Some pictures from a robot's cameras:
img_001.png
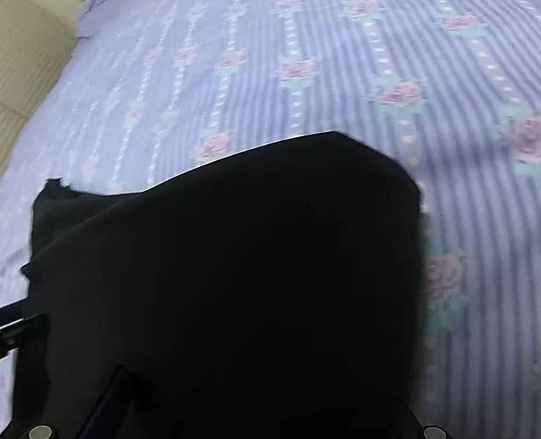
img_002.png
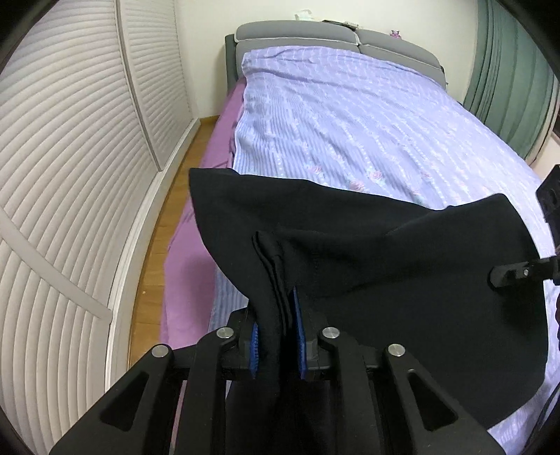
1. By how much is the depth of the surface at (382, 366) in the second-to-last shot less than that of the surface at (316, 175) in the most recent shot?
186mm
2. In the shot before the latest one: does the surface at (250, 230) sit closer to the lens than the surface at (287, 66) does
Yes
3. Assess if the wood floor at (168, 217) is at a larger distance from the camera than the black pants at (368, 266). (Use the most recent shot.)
Yes
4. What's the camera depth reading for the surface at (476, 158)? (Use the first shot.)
130mm
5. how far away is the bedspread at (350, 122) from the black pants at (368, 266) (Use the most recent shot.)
396mm
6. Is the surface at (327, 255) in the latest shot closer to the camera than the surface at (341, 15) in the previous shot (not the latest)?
Yes
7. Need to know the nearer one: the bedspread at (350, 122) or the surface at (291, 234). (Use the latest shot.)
The surface at (291, 234)
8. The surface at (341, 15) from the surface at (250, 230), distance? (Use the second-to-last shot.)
204mm
